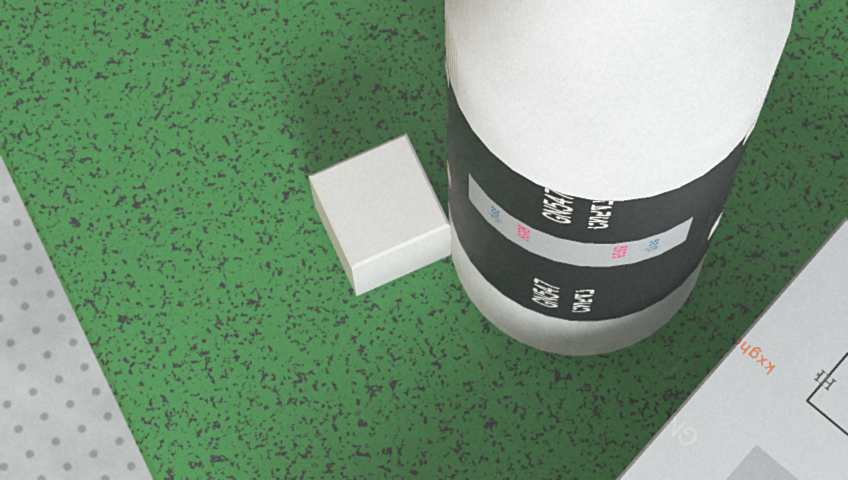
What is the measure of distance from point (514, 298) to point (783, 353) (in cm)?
7.7

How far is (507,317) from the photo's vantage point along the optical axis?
2.097 ft

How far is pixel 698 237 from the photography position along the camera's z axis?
0.58 meters

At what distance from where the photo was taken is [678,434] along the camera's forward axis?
0.58m

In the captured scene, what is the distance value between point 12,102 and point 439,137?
0.13 m

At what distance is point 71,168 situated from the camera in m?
0.67

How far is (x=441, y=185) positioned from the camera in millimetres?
671

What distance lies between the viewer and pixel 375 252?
0.63 m

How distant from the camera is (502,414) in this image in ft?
2.13

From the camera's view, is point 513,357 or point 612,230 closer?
point 612,230

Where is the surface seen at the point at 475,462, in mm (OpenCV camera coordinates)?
(15, 64, 647)

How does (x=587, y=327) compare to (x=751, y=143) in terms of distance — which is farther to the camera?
(x=751, y=143)

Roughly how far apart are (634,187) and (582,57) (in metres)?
0.05

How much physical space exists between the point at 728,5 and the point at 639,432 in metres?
0.22

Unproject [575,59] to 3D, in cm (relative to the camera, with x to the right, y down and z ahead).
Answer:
(3.1, -3.7, 45.9)

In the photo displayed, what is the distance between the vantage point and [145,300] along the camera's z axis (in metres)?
0.66

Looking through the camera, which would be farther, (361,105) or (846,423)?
(361,105)
